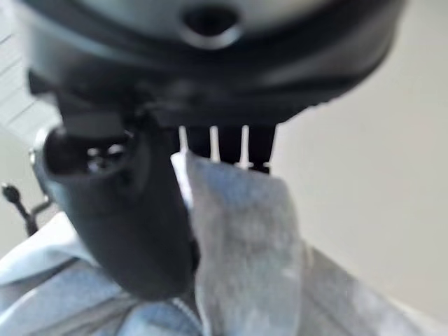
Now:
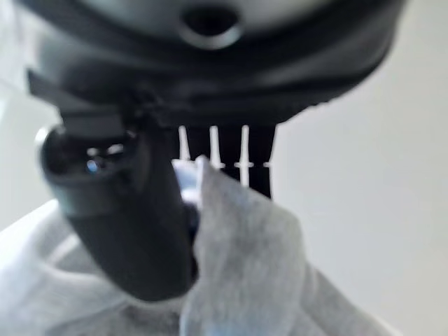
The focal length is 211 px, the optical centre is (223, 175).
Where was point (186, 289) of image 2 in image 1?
on the gripper
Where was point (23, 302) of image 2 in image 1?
out of view
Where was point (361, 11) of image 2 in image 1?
on the gripper
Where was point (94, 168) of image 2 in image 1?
on the gripper
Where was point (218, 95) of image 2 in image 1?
on the gripper
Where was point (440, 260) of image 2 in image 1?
out of view
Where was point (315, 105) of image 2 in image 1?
on the gripper
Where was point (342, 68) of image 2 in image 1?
on the gripper
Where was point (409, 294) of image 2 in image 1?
out of view
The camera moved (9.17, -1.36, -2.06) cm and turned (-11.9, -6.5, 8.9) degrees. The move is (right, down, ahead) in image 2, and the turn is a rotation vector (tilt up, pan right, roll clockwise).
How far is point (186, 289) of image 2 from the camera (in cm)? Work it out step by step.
In image 1: it moves with the camera, so can't triangulate
Depth by eye ~ 8.9 cm
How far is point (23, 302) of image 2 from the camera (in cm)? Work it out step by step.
In image 1: out of view, so can't triangulate
Depth by eye ~ 10.7 cm
